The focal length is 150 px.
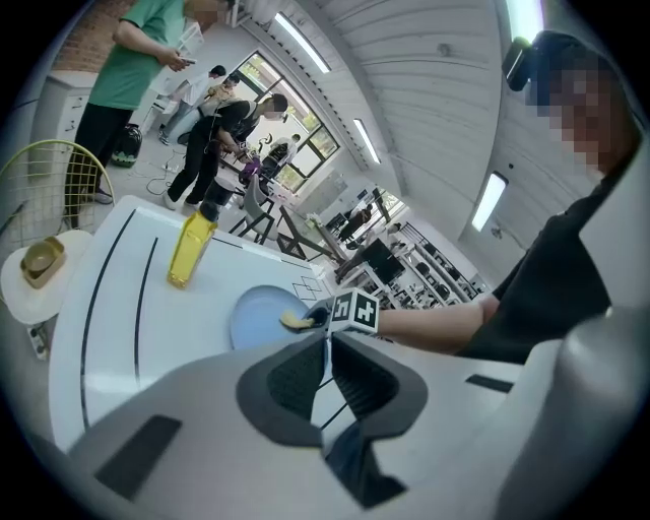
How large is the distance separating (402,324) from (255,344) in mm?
301

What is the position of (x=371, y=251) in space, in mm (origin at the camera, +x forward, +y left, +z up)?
(2694, -816, 134)

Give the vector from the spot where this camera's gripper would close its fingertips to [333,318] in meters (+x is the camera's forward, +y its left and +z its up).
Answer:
(0.165, -0.006, -0.058)

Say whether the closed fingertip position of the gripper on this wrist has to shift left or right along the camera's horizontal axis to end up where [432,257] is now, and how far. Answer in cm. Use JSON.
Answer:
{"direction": "right", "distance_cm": 228.7}

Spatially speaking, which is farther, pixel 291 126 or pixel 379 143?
pixel 291 126

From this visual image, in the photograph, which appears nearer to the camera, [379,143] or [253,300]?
[253,300]

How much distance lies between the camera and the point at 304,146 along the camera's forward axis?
381.2cm

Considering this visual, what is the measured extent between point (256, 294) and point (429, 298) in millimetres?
3635

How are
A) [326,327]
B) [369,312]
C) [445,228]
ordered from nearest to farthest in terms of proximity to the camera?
[369,312] → [326,327] → [445,228]

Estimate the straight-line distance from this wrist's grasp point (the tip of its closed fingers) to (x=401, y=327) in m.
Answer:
0.246

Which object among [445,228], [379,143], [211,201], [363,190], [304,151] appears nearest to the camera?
[211,201]

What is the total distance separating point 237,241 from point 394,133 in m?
3.375

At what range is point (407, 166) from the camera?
2847mm

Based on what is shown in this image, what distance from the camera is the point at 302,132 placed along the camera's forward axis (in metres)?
3.486

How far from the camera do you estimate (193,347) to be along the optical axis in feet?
0.581

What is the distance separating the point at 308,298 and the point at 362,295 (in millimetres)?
311

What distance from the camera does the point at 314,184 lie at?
4.286 meters

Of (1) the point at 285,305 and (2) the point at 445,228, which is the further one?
(2) the point at 445,228

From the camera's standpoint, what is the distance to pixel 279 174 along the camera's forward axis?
13.301ft

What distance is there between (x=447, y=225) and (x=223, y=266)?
443.0cm

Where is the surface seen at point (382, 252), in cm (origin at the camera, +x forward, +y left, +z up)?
(265.5, -101.3, 11.5)

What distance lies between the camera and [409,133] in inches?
78.09

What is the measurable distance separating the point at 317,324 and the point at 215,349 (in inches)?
8.72

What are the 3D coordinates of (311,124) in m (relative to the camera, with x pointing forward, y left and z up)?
(3.412, 0.401, 3.704)

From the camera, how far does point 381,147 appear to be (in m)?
2.776

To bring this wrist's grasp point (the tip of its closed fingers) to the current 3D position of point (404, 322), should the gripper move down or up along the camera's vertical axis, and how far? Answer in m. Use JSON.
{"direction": "down", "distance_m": 0.080}

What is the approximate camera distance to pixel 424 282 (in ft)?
9.691
